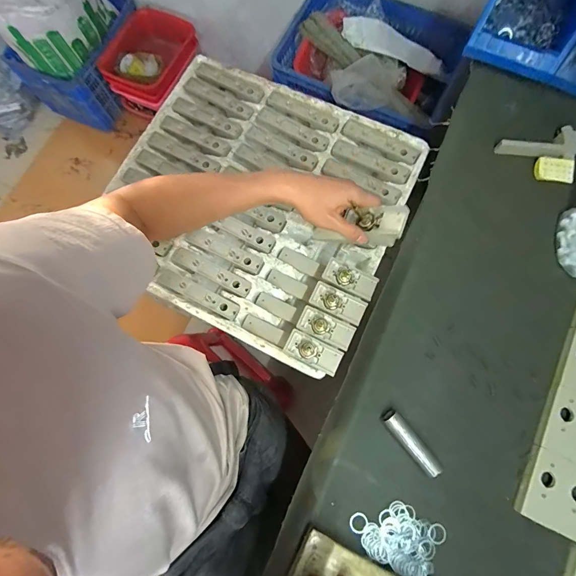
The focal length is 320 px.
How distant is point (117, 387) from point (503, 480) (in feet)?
1.648

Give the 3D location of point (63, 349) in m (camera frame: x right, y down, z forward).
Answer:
(-0.152, 0.042, 0.219)

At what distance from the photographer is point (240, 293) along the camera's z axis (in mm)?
589

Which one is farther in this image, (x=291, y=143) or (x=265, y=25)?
(x=265, y=25)

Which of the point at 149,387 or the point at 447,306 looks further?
the point at 447,306

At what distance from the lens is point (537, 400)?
0.453m

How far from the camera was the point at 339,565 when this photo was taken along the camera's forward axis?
0.405 metres

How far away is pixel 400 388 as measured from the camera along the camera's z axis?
472 millimetres

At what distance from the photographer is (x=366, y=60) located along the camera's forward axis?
82.3 centimetres

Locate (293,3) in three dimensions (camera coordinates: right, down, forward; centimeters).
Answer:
(1.8, -103.7, 117.4)

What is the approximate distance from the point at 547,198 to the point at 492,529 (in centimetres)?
51.0

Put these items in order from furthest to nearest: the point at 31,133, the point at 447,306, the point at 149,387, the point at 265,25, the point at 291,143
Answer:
the point at 31,133
the point at 265,25
the point at 291,143
the point at 447,306
the point at 149,387

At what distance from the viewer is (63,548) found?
188 millimetres

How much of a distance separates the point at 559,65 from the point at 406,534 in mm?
771

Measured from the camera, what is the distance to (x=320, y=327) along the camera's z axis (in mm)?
546

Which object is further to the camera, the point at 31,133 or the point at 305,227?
the point at 31,133

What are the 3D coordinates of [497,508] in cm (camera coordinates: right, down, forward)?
(28.5, 29.9, 43.7)

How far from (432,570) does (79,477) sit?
460 millimetres

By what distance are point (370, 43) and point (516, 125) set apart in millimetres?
600

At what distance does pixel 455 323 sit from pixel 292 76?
0.829 meters

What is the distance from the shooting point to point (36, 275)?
21.1 centimetres

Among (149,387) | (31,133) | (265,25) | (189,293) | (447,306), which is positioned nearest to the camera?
(149,387)

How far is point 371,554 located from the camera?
1.394 feet
